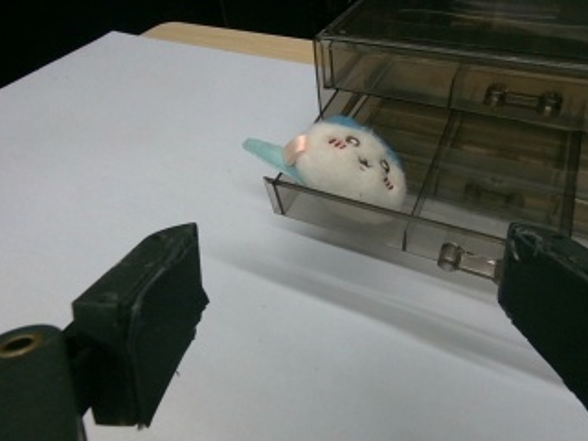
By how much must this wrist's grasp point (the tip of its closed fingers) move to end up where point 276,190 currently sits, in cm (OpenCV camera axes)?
(-2.5, -2.3, 10.5)

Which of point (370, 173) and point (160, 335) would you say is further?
point (370, 173)

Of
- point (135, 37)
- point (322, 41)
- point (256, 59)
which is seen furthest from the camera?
point (135, 37)

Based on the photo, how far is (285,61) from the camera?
442 mm

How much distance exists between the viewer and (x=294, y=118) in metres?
0.362

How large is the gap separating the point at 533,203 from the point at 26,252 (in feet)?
1.093

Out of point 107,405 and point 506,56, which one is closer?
point 107,405

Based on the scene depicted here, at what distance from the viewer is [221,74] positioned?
43.9cm

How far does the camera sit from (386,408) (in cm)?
18.5

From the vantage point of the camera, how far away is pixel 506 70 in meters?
0.188

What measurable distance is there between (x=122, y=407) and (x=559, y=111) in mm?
211

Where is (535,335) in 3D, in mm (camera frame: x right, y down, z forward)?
(51, 24, 80)

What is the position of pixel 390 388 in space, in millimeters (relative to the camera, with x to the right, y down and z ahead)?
(47, 82, 191)

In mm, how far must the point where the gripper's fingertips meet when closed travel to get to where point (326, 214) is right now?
101

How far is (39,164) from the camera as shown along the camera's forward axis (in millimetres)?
363

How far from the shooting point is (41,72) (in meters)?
0.498

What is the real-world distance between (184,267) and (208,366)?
0.147 meters

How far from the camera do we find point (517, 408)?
17.6cm

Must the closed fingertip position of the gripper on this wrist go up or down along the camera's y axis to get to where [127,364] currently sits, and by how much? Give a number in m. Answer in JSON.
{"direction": "down", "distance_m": 0.017}

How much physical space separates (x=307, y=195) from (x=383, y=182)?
3.9cm

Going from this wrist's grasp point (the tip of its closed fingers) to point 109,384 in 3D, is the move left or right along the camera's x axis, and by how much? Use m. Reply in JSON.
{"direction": "left", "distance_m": 0.046}

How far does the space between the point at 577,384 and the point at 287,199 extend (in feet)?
0.542

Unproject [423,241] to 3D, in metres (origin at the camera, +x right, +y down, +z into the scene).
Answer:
(0.063, 0.010, 0.191)

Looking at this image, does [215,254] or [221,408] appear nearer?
[221,408]

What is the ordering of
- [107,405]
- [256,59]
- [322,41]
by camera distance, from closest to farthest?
[107,405], [322,41], [256,59]

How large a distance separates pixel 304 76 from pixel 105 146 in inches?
8.00

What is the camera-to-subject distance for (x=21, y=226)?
307mm
